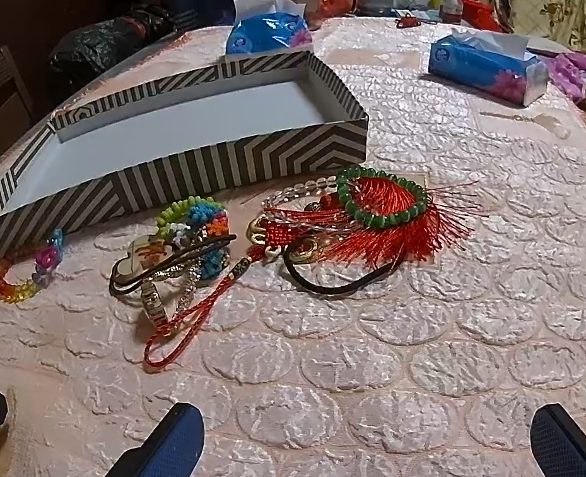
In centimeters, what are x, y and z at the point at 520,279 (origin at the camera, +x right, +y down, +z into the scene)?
(12.3, 2.0, 18.6)

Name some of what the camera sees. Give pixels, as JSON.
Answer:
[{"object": "green bead bracelet", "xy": [382, 199]}]

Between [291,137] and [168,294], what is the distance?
127 millimetres

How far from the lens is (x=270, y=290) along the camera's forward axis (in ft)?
0.660

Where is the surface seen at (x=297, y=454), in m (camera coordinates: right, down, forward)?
(-0.001, 0.083, 0.135)

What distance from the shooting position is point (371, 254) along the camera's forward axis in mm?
210

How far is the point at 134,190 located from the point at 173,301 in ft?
0.326

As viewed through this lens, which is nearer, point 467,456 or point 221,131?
point 467,456

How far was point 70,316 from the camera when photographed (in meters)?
0.206

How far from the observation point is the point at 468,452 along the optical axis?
0.403 feet

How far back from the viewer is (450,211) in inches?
9.28

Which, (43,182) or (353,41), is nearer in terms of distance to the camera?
(43,182)

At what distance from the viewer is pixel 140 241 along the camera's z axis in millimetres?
238

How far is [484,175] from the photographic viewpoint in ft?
0.876

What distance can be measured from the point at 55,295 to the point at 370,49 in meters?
0.554

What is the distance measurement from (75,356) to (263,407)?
114 mm

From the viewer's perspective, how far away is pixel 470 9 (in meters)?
1.528

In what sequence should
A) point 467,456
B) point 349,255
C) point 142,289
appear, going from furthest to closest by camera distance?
point 349,255
point 142,289
point 467,456
